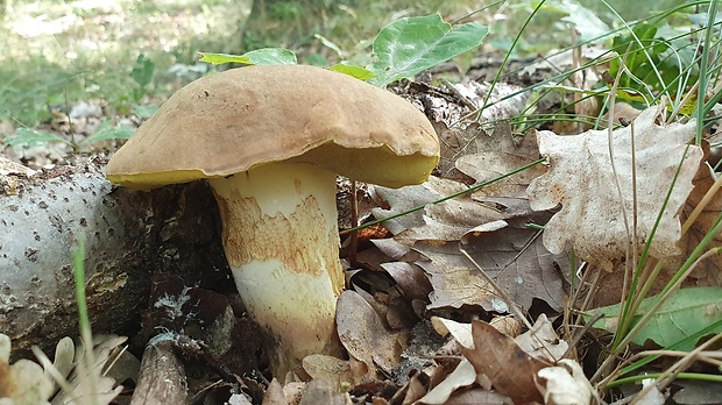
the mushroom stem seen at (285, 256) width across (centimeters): 4.2
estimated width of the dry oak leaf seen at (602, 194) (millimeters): 58
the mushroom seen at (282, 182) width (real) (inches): 4.6
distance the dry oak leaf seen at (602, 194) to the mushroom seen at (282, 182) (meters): 0.115
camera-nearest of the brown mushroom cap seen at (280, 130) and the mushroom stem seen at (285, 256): brown mushroom cap
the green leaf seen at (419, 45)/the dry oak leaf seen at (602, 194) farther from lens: green leaf
